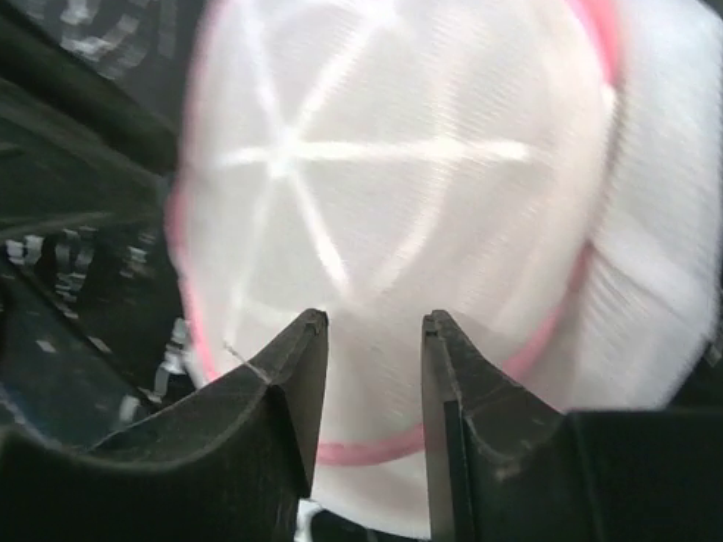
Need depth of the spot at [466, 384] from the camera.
Approximately 3.8 inches
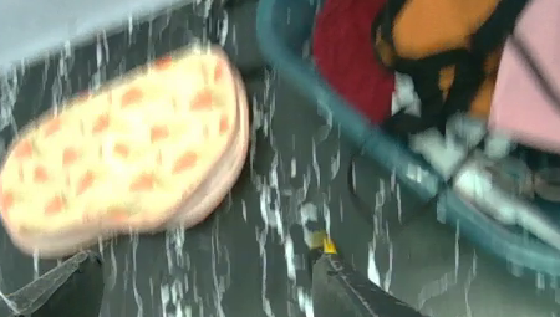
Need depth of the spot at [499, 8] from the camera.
Approximately 12.7 inches
